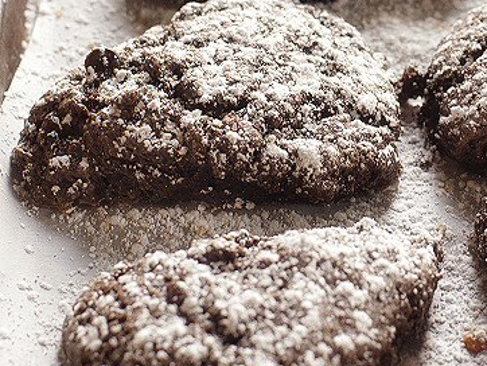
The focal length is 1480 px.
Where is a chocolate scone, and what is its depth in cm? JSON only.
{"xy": [217, 112], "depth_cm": 41.2}
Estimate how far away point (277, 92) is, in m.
0.416
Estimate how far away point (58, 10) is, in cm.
46.7
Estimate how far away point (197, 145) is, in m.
0.405
